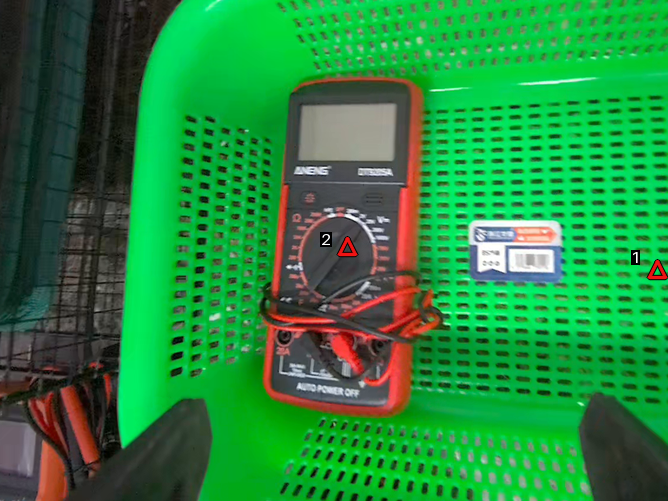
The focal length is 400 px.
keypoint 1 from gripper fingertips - 20cm
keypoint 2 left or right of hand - Left
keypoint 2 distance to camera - 23cm
